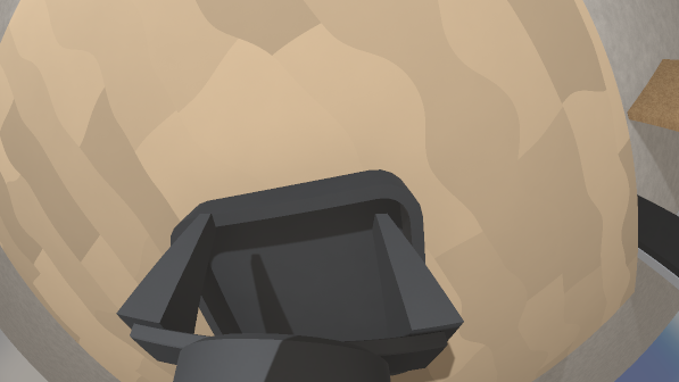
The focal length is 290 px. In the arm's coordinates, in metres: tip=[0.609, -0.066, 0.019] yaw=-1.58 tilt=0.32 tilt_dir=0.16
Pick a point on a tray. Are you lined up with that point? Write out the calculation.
Tray: pixel (304, 257)
Going straight down, the gripper lands at: (294, 213)
Gap right in the image: about 0.002 m
Gap up in the image: about -0.044 m
Image right, in the arm's axes = (cos(yaw), sin(yaw)) = (cos(-1.58), sin(-1.58)) = (-0.009, -1.000)
Image up, in the arm's axes = (-sin(yaw), cos(yaw)) = (1.000, -0.009)
Move = gap right * image right + gap up * image up = 0.002 * (-0.009, -1.000) + (-0.044) * (1.000, -0.009) = (-0.044, -0.002) m
Target = tip + move = (0.609, -0.066) + (-0.044, -0.002) = (0.565, -0.068) m
Distance to move = sqrt((-0.044)^2 + (-0.002)^2) = 0.044 m
Lined up (within 0.02 m)? 0.044 >= 0.02, so no
